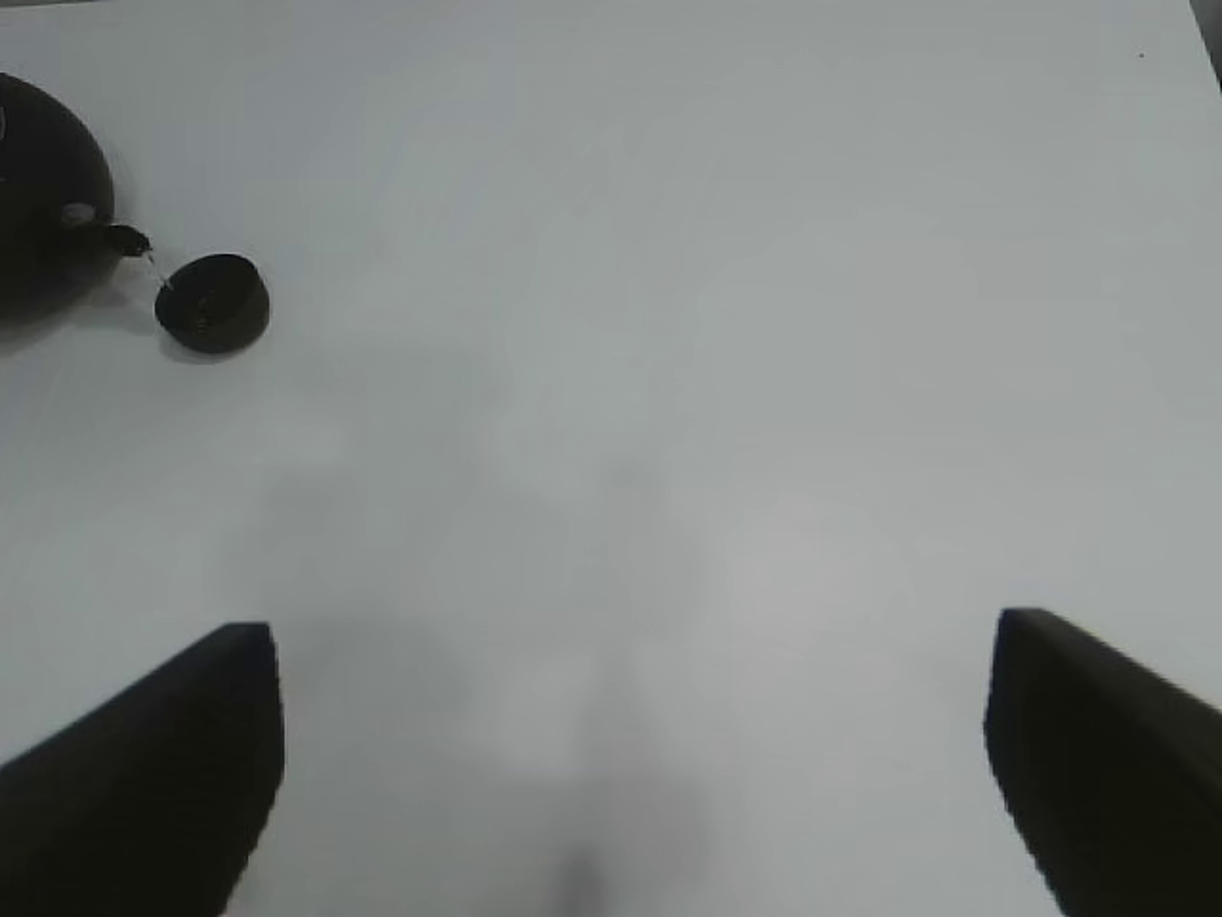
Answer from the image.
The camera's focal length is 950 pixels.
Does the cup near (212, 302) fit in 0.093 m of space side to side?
yes
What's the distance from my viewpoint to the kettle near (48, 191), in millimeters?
411
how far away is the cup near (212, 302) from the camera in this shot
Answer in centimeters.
42.4
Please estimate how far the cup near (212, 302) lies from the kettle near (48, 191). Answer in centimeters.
7.9
